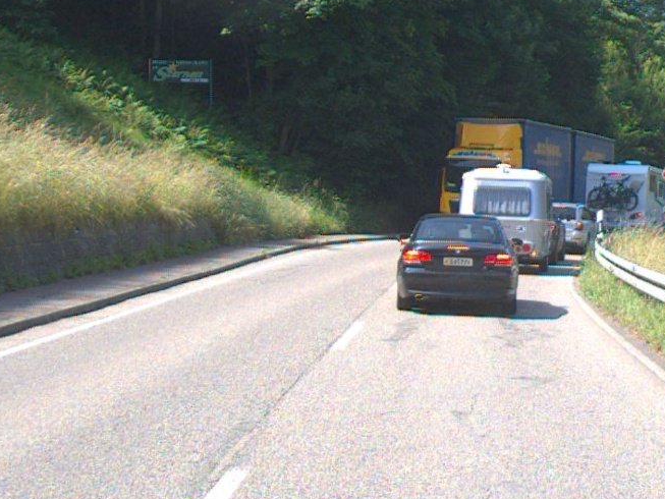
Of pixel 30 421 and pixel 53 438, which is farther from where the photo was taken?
pixel 30 421

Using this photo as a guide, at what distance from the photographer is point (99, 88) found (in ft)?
174

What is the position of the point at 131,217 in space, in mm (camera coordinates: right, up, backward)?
(-3918, 615, -32969)

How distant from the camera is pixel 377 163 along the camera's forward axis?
57.5 metres

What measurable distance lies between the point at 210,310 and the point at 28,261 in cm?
376

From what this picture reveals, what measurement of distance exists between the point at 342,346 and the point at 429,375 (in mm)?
2860

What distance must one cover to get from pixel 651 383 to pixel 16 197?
13.2 m

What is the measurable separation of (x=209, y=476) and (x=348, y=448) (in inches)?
55.9

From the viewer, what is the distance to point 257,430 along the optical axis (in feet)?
36.8

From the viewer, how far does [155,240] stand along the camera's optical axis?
35062 mm

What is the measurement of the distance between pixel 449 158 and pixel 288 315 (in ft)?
113

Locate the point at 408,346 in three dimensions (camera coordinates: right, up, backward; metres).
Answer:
(0.83, -1.01, -17.94)

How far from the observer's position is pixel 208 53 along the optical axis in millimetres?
60080

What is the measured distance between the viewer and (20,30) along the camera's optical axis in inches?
2093

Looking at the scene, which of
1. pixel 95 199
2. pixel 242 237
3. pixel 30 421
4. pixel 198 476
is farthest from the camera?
pixel 242 237

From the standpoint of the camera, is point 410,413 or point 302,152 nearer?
point 410,413

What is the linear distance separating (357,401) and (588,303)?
14376 millimetres

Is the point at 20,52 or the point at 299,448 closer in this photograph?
the point at 299,448

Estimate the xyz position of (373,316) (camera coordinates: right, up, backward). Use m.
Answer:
(0.56, -0.87, -22.58)

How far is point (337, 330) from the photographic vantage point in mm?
19934

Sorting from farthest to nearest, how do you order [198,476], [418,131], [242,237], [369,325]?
[418,131] > [242,237] > [369,325] > [198,476]

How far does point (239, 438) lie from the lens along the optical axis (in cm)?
1079

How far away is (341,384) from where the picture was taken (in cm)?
1406
